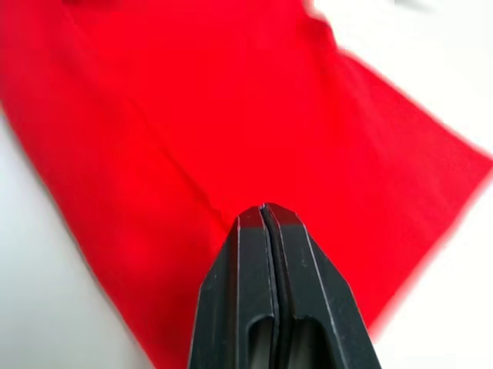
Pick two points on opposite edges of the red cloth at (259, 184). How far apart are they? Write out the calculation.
Actual size ~ 22.2 cm
Edges: (45, 184), (477, 184)
Apparent size = 477 - 45 = 432 px
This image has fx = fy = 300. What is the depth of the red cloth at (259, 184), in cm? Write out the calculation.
Distance = focal length * actual size / apparent size = 300 * 22.2 / 432 = 15.4 cm
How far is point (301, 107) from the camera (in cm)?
17.9
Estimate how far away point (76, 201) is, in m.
0.119
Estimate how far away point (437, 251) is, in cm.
13.5
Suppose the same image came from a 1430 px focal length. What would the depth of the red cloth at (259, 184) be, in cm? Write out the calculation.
Distance = focal length * actual size / apparent size = 1430 * 22.2 / 432 = 73.5 cm
